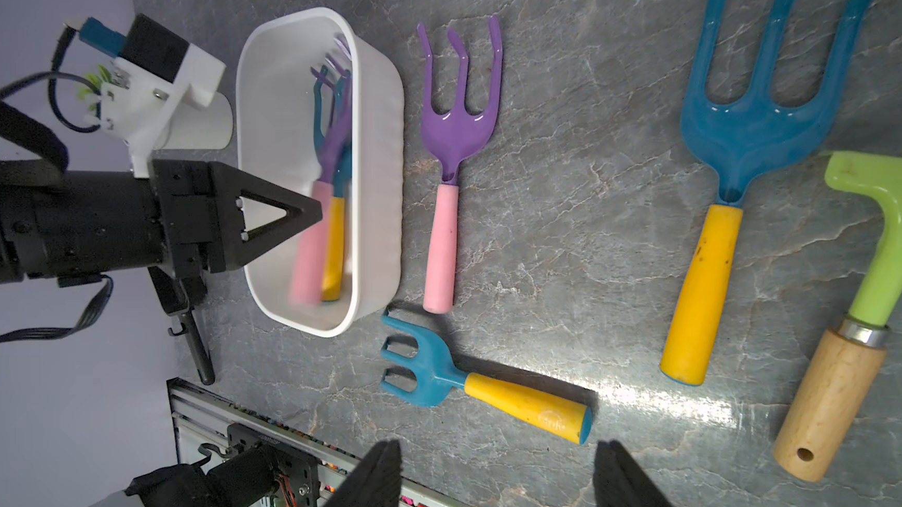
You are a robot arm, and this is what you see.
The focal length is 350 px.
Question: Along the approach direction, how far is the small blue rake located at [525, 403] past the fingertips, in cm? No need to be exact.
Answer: Approximately 13 centimetres.

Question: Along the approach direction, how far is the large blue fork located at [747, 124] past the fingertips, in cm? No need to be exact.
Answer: Approximately 15 centimetres.

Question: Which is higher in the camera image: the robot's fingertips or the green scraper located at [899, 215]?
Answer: The green scraper located at [899, 215].

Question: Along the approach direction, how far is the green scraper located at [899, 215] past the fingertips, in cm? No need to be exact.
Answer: Approximately 9 centimetres.

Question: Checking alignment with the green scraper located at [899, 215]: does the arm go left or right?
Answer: Right.

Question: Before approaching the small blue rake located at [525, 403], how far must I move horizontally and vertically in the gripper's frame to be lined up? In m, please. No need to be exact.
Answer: 0.02 metres right and 0.12 metres down.

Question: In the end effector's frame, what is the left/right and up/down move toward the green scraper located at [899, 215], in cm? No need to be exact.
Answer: 18 centimetres right and 4 centimetres up.

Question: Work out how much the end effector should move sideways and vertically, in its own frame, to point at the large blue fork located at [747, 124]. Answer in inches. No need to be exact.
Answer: 6 inches right and 3 inches up.

